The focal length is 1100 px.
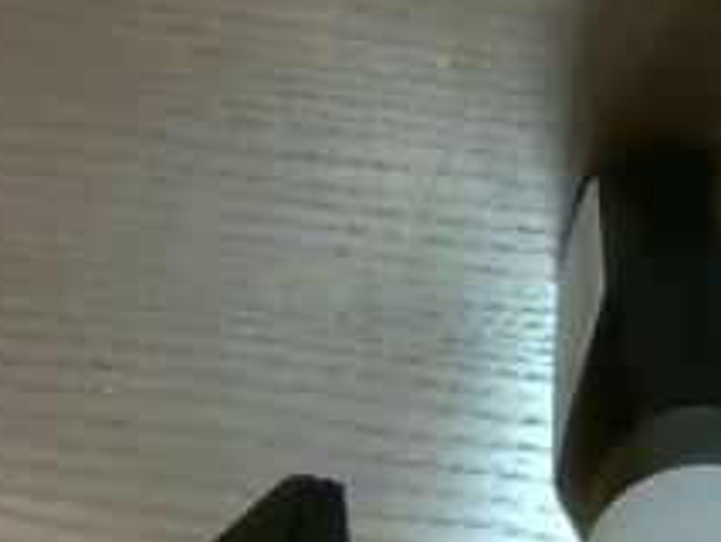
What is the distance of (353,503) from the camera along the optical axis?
250 mm

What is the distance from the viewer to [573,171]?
0.681ft

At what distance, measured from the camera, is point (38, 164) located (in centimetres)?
22.7

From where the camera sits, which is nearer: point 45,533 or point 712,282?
point 712,282

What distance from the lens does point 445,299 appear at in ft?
0.737

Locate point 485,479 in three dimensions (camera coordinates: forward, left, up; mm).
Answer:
(242, -28, -44)

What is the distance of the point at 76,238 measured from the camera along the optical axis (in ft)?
0.765

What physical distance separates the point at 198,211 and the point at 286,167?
0.067ft

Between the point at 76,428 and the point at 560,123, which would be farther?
the point at 76,428

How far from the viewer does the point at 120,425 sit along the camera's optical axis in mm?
251

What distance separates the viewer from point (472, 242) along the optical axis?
218 mm

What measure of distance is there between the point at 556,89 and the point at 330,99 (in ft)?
0.141

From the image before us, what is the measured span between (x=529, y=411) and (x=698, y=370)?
9.6cm

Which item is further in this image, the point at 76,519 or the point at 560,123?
the point at 76,519

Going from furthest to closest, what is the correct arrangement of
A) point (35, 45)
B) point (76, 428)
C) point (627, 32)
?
point (76, 428), point (35, 45), point (627, 32)

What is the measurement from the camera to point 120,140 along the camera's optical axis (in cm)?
22.2

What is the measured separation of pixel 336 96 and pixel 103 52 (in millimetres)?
45

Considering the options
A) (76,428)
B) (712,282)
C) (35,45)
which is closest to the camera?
(712,282)

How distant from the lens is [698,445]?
5.09 inches

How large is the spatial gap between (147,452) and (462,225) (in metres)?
0.088

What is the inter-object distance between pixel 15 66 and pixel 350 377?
0.090 meters

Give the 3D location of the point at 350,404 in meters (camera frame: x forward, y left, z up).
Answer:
(0.239, 0.001, -0.027)

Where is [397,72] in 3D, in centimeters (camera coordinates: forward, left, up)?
(20.5, -0.7, 3.7)
